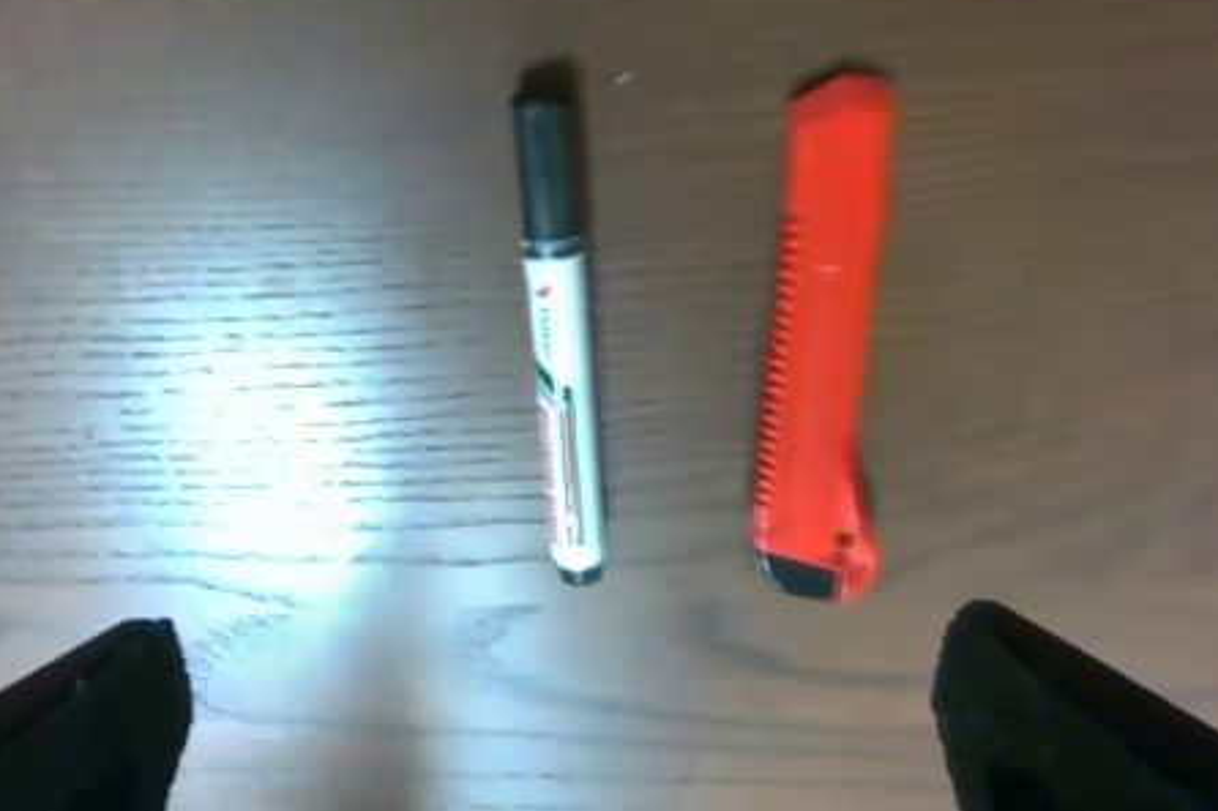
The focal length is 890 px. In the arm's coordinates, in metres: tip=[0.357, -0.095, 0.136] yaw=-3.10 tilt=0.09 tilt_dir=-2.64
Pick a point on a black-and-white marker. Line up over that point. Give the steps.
Black-and-white marker: pixel (555, 339)
Where the gripper would land: (507, 276)
Error right in the image ≈ 0.011 m
Error up in the image ≈ -0.012 m
Image right, in the arm's axes = (cos(yaw), sin(yaw)) = (cos(-3.10), sin(-3.10)) = (-0.999, -0.042)
Image up, in the arm's axes = (-sin(yaw), cos(yaw)) = (0.042, -0.999)
Move = error right · image right + error up · image up = 0.011 · (-0.999, -0.042) + (-0.012) · (0.042, -0.999) = (-0.011, 0.012) m
New position = tip + move = (0.357, -0.095) + (-0.011, 0.012) = (0.346, -0.083) m
Length of the move = √((-0.011)² + 0.012²) = 0.016 m
Already lined up (within 0.02 m)? 0.016 < 0.02, so yes
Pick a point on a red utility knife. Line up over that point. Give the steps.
Red utility knife: pixel (823, 339)
Where the gripper would land: (507, 276)
Error right in the image ≈ 0.082 m
Error up in the image ≈ -0.013 m
Image right, in the arm's axes = (cos(yaw), sin(yaw)) = (cos(-3.10), sin(-3.10)) = (-0.999, -0.042)
Image up, in the arm's axes = (-sin(yaw), cos(yaw)) = (0.042, -0.999)
Move = error right · image right + error up · image up = 0.082 · (-0.999, -0.042) + (-0.013) · (0.042, -0.999) = (-0.082, 0.010) m
New position = tip + move = (0.357, -0.095) + (-0.082, 0.010) = (0.275, -0.085) m
Length of the move = √((-0.082)² + 0.010²) = 0.083 m
Already lined up (within 0.02 m)? 0.083 ≥ 0.02, so no
